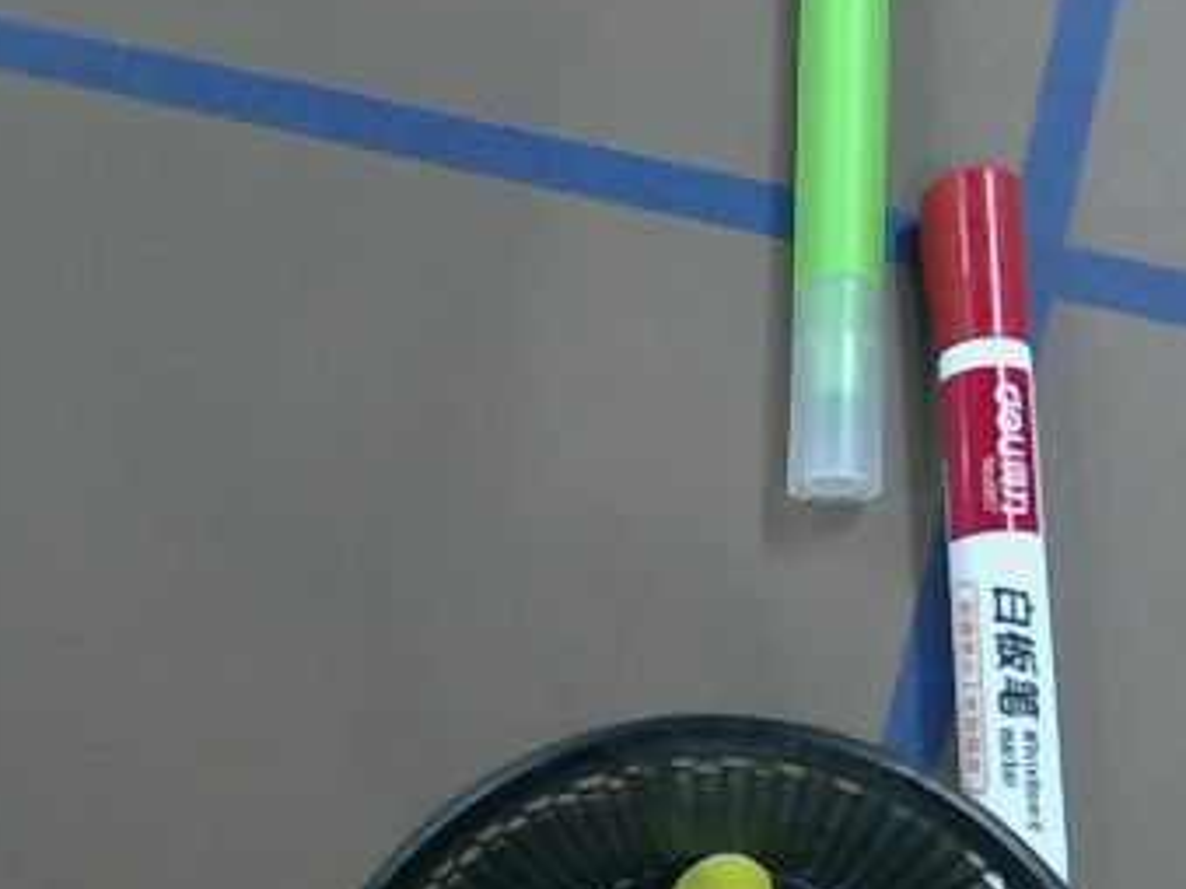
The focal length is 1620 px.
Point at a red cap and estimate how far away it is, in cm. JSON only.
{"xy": [974, 208], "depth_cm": 27.1}
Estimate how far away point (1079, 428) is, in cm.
27.6
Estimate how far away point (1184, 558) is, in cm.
27.0
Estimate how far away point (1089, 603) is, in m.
0.269
